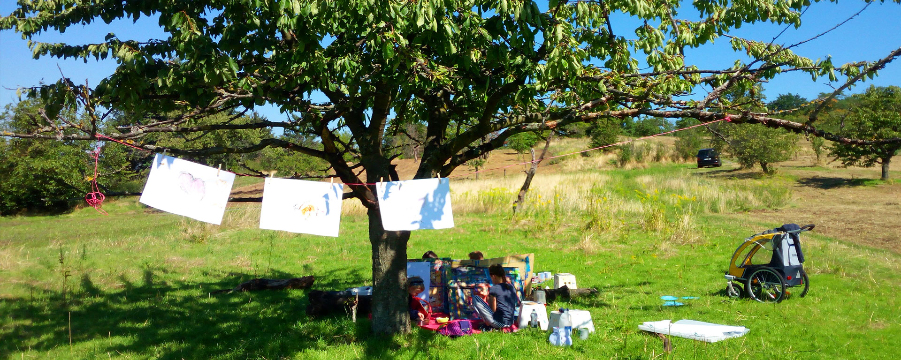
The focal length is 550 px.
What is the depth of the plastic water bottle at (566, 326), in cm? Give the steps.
Opposite edges: (567, 309), (567, 345)
Real size ~ 40.5 cm
Apparent size = 345 - 309 = 36 px
Distance = focal length * real size / apparent size = 550 * 40.5 / 36 = 618.8 cm
